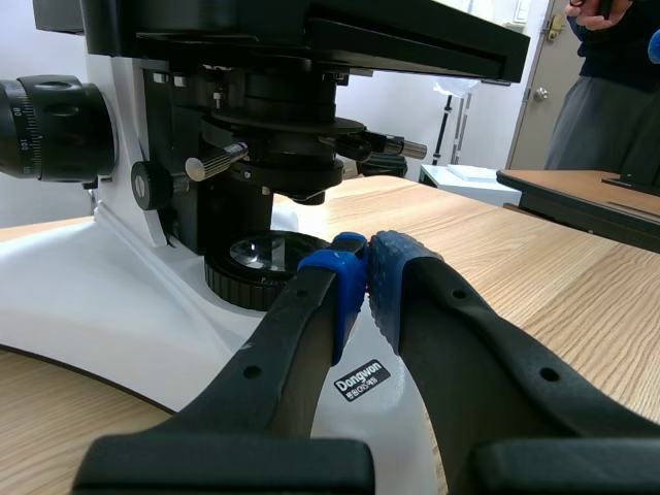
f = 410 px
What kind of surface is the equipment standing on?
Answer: A light wooden tabletop.
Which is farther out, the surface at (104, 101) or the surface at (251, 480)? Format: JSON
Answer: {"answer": "surface at (104, 101)"}
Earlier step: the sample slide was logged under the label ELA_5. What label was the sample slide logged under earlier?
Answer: The sample slide was logged under the label ELA_5.
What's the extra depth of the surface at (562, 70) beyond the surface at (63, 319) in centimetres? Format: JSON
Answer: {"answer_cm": 228.2}
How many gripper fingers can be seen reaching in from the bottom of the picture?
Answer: There are two gripper fingers.
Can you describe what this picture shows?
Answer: A gripper with blue-tipped fingers is in front of a black and white microscope on a wooden table, with a person partly visible in the background.
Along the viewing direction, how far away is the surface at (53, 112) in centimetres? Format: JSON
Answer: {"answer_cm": 19.2}
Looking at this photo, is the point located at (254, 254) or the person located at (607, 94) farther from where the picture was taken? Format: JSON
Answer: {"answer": "person"}
